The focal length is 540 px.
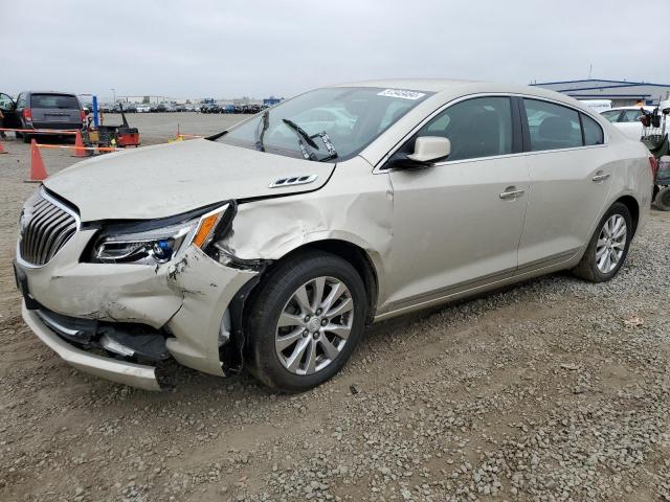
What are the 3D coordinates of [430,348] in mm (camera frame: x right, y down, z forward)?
(621, 635, 3494)

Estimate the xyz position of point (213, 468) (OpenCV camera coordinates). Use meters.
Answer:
(-0.54, 0.96, 2.39)

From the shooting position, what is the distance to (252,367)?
273 centimetres

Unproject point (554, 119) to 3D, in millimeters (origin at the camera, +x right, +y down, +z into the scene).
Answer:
(1670, -1000, 4102)

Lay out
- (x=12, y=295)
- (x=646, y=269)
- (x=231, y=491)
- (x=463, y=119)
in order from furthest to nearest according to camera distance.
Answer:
(x=646, y=269) > (x=12, y=295) > (x=463, y=119) > (x=231, y=491)

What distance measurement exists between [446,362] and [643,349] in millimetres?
1368

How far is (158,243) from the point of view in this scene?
7.82 ft

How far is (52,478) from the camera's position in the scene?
2.30 m

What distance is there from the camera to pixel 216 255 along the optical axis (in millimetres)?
2420

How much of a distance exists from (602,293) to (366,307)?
2.49 m

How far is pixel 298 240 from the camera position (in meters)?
2.61

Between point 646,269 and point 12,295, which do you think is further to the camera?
point 646,269

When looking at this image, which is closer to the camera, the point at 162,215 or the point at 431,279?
the point at 162,215

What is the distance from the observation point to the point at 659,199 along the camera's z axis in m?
8.74

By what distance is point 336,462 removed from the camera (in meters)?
2.44

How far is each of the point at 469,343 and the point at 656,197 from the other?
6.94 m

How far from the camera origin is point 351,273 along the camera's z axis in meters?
2.90

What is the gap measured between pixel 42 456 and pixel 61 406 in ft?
1.24

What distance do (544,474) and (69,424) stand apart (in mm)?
2252

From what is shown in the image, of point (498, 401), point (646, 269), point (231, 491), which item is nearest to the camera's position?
point (231, 491)

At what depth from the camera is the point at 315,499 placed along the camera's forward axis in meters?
2.23

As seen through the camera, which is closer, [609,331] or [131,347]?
[131,347]

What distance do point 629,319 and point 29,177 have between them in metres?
9.97
